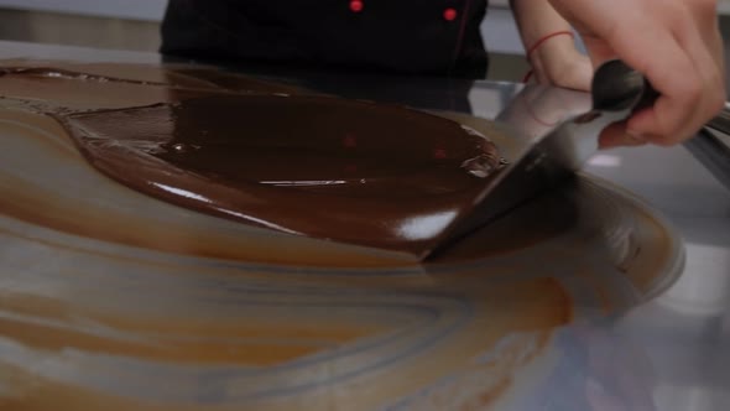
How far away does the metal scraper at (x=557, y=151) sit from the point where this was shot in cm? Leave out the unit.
85.2
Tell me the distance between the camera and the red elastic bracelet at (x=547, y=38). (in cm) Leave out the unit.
135.9
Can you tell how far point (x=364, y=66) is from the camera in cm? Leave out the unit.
129.8
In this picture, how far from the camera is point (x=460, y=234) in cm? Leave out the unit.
83.3
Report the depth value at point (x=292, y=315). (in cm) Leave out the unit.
76.1
